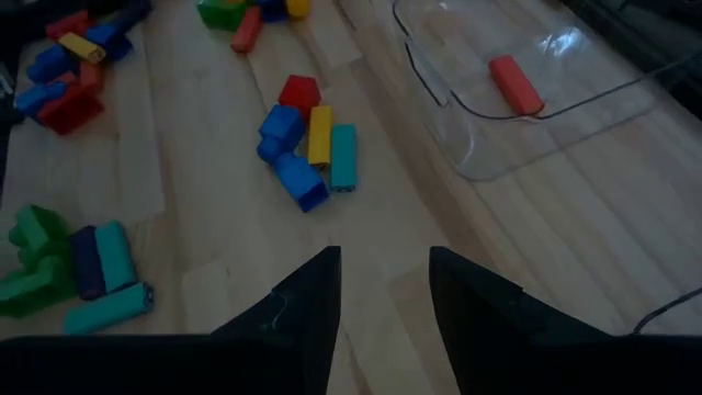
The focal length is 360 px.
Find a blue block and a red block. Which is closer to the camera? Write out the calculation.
Blue block: at (298, 176), depth: about 33.8 cm
Red block: at (301, 97), depth: about 38.5 cm
Depths: 33.8 < 38.5
Answer: blue block
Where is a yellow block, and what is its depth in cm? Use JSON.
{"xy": [77, 44], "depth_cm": 49.4}
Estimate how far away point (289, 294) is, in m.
0.072
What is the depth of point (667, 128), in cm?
33.8
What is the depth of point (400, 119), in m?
0.390
